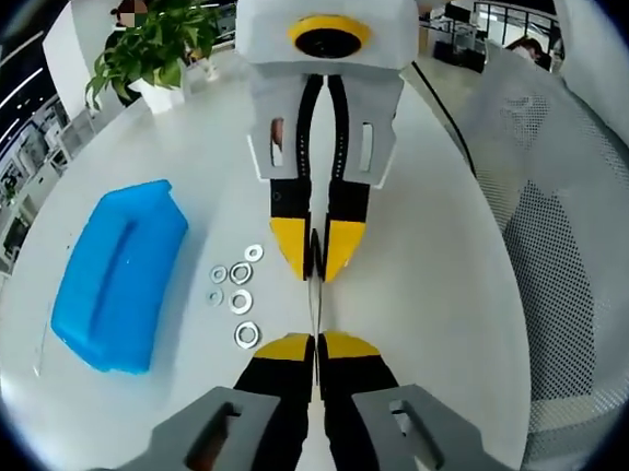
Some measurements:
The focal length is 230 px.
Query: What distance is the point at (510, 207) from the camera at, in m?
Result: 0.180 metres
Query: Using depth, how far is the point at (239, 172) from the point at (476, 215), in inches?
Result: 10.0 inches
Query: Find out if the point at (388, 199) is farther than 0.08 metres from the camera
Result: yes
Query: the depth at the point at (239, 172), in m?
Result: 0.245 metres
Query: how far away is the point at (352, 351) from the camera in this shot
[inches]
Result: 3.4 inches
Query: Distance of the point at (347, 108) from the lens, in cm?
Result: 10.6 centimetres
